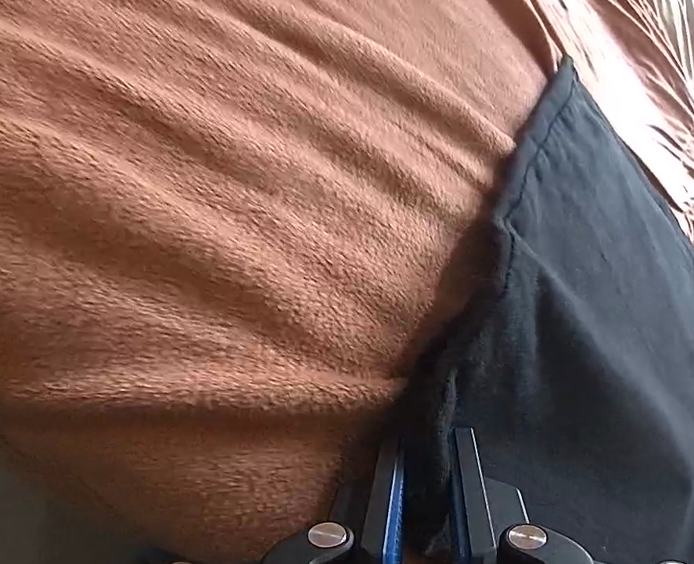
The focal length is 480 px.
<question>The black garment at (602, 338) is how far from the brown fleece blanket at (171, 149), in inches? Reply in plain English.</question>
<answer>Just about 6.6 inches.</answer>
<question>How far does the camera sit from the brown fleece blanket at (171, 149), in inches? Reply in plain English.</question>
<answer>The brown fleece blanket at (171, 149) sits about 4.1 inches away.</answer>
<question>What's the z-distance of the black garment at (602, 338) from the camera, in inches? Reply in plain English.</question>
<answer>The camera is 6.8 inches from the black garment at (602, 338).</answer>
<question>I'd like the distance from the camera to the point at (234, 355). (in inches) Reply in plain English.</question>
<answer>Estimated at 3.8 inches.</answer>
